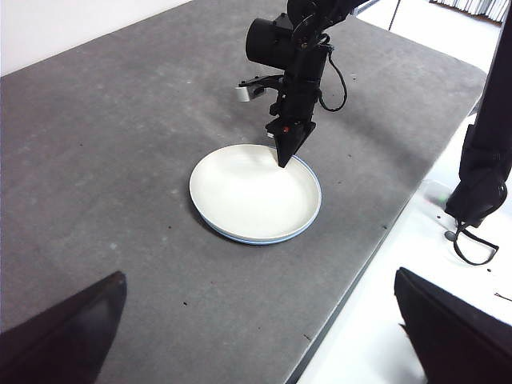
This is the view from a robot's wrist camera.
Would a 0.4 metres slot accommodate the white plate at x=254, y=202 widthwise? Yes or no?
Yes
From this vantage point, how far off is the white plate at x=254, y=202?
Depth: 57.2 centimetres.
